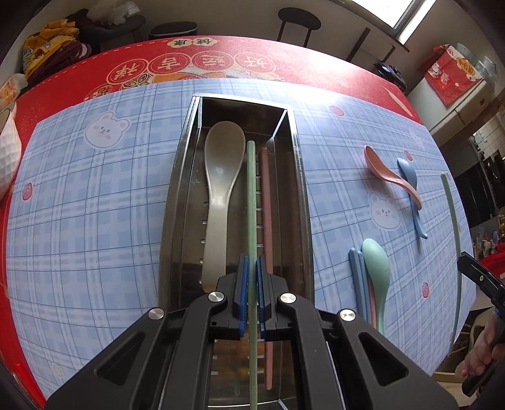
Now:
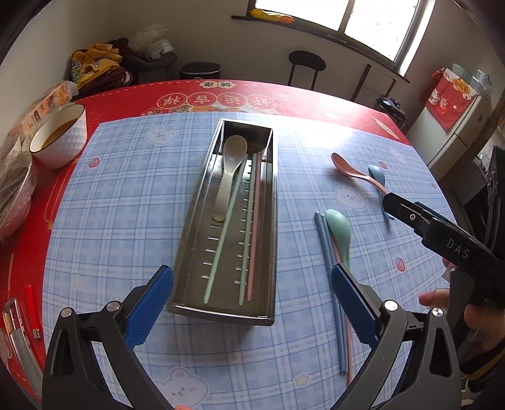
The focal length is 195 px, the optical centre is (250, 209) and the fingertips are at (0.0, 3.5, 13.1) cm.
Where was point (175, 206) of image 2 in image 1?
[137, 269]
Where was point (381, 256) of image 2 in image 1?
[411, 287]
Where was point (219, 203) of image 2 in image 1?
[209, 273]
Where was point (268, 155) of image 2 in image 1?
[275, 149]
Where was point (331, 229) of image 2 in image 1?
[369, 272]
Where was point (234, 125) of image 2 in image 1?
[219, 104]
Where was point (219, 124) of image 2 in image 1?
[194, 102]
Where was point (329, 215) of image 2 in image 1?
[367, 251]
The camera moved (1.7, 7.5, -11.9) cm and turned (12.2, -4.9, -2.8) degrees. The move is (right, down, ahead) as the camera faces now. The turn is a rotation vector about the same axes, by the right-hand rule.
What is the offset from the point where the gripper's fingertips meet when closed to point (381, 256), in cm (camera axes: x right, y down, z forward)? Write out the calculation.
Same point in image 1: (411, 287)
Lens distortion: too large to triangulate
Depth by eye ≈ 25.2 cm
Right of the camera ≈ 20.8 cm
Down from the camera ≈ 7.4 cm
Offset = (right, down, depth) - fingertips = (20.8, 7.4, 25.2) - (0.0, 3.5, 13.1) = (20.8, 3.9, 12.1) cm
Would closing now pinch that exact spot? no
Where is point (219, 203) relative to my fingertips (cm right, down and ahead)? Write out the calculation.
Same point in image 1: (209, 273)
Lens distortion: small
Without the rotation = (209, 273) rotated by (-12.2, 4.9, 2.8) degrees = (219, 320)
Parallax in y = 320 - 203 = 117 px
Pixels from centre = 320 - 209 = 111 px
Depth = (focal length * move down - pixels from centre * move ahead) / parallax = (195 * 7.5 - 111 * (-11.9)) / 117 = (1462.5 - (-1320.9)) / 117 = 2783.4 / 117 = 23.8 cm
Right of the camera = (x - centre x) * depth / focal length = (219 - 250) * 23.8 / 195 = -3.8 cm
Down from the camera = (y - centre y) * depth / focal length = (203 - 209) * 23.8 / 195 = -0.7 cm
Offset = (right, down, depth) - fingertips = (-3.8, -0.7, 23.8) - (0.0, 3.5, 13.1) = (-3.8, -4.2, 10.7) cm
Would closing now pinch that exact spot? no
